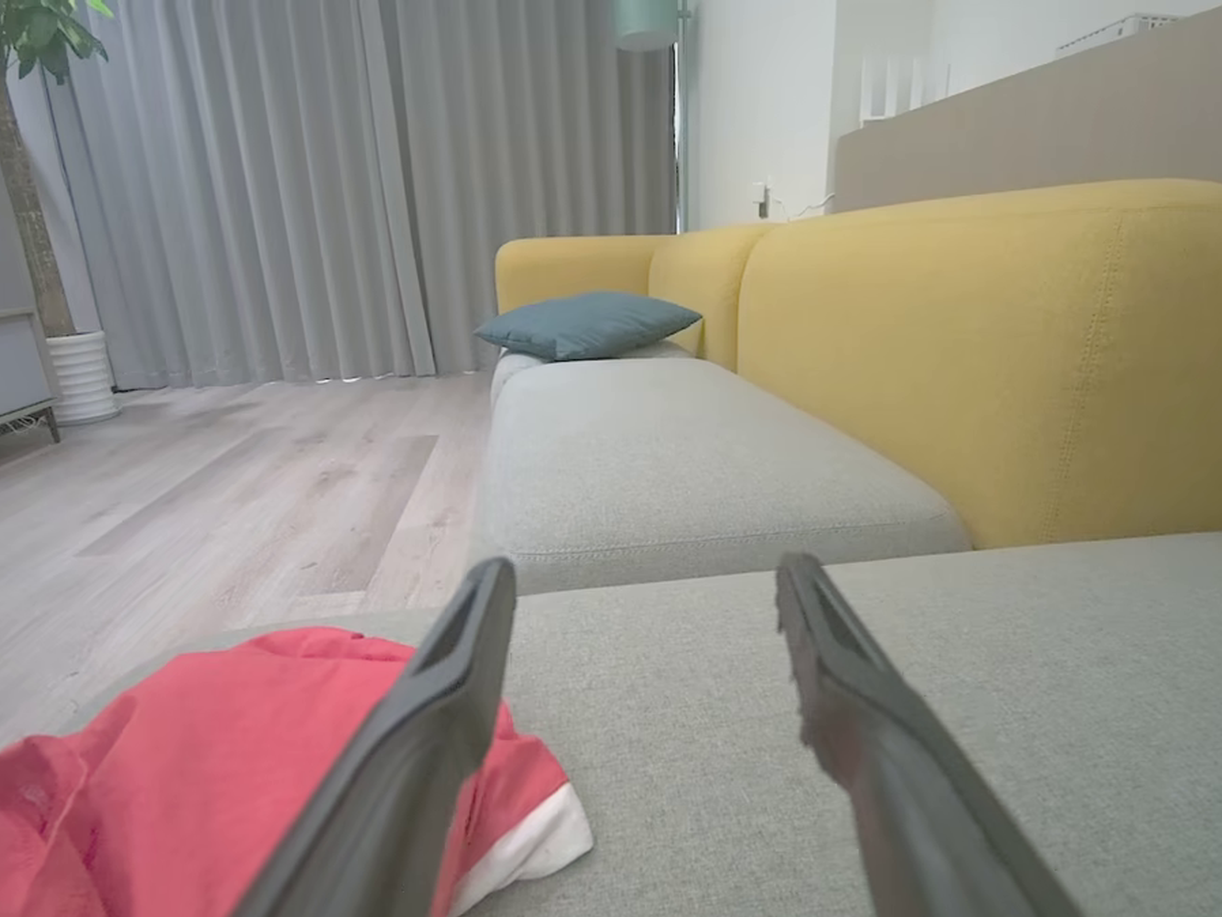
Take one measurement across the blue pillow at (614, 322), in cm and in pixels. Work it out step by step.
Real span ≈ 61.5 cm
Opposite edges: (482, 337), (699, 313)
Apparent span = √((699 - 482)² + (337 - 313)²) = 218 px
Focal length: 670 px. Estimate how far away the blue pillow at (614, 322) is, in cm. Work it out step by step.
Distance = focal length · real span / apparent span = 670 · 61.5 / 218 = 189.0 cm
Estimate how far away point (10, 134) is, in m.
2.46
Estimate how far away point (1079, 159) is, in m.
0.99
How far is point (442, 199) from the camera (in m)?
3.38
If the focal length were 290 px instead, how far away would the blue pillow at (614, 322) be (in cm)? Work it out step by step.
Distance = focal length · real span / apparent span = 290 · 61.5 / 218 = 81.8 cm
